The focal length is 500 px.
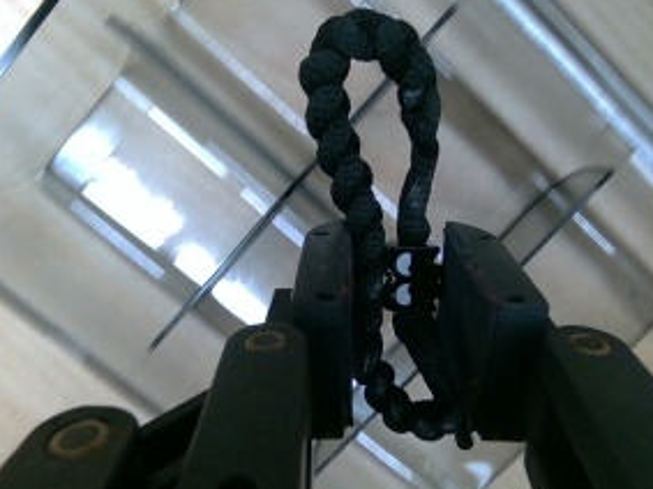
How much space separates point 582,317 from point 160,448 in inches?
5.57

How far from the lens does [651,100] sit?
0.147 m

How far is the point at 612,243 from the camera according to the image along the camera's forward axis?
15.5cm

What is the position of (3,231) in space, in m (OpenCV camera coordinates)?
(-0.100, -0.004, 0.161)

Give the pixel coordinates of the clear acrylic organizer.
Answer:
(42, 144)

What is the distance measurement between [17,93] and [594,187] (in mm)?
177

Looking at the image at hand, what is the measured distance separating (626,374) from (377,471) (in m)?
0.130

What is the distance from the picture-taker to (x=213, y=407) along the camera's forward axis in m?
0.059

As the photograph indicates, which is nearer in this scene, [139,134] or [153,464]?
[153,464]

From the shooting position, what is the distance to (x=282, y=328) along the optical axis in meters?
0.075

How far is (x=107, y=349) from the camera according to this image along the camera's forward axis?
0.549 feet

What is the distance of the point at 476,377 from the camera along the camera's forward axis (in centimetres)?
7.8

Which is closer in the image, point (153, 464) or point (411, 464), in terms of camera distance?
point (153, 464)

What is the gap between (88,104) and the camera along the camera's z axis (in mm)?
152

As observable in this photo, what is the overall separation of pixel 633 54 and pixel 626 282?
7.1cm

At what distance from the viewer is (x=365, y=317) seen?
9.8 cm

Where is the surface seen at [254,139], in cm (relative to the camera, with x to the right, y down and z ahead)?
(-2.1, -3.1, 15.2)

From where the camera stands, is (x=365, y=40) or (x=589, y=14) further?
(x=589, y=14)
